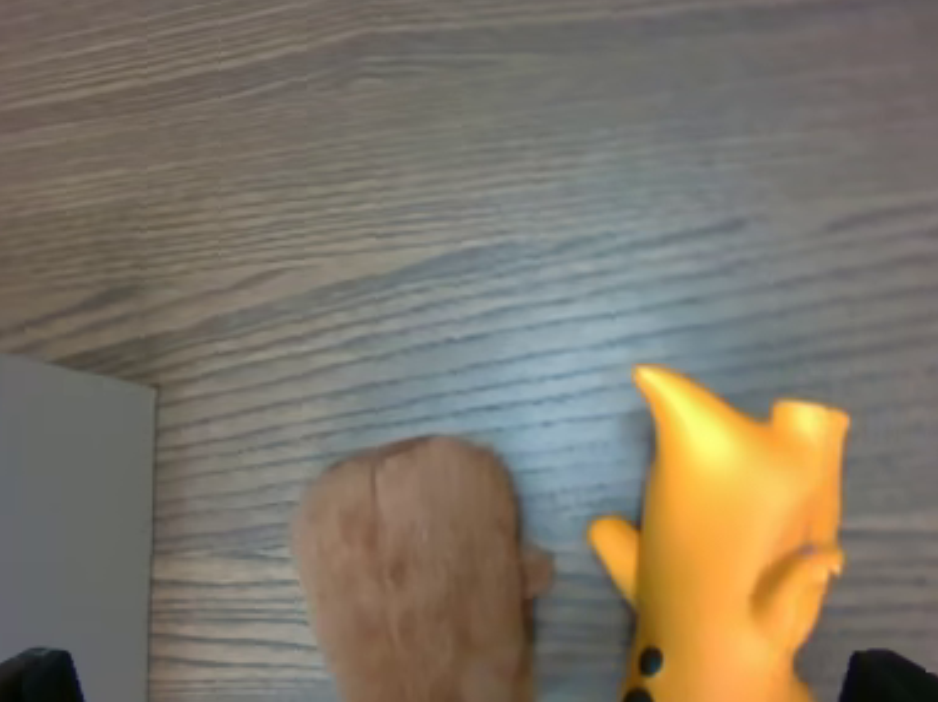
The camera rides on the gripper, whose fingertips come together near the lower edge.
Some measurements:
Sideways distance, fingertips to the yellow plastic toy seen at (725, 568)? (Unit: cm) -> 8.4 centimeters right.
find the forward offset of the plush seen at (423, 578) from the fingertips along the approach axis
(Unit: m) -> 0.121 meters.
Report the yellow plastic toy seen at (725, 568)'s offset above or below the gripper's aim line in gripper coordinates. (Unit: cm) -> 7.5 centimeters down.
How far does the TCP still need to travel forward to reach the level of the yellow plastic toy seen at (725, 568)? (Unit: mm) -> 128 millimeters.
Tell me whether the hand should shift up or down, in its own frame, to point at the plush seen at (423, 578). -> Down.
